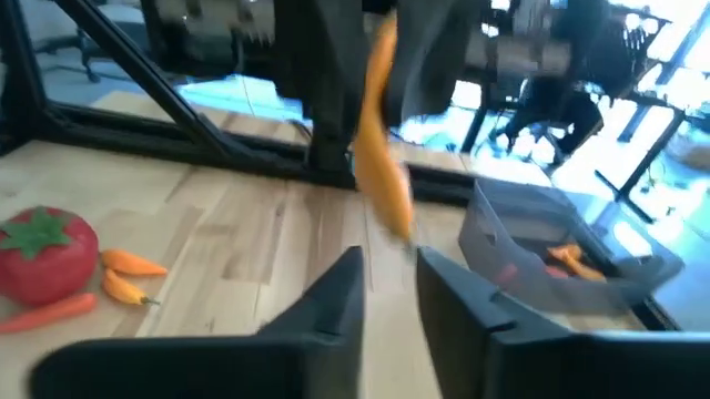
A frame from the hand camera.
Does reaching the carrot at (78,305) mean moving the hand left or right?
left
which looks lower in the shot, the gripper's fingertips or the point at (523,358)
the point at (523,358)
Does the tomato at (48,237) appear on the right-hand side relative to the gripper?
no
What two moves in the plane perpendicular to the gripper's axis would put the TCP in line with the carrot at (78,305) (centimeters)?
left by 22.1 cm, down by 11.0 cm
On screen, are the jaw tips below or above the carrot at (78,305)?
above
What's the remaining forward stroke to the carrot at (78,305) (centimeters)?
12.5 cm
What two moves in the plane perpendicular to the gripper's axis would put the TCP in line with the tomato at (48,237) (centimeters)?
left by 22.9 cm, down by 5.5 cm
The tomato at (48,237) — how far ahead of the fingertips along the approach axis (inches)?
5.0 in
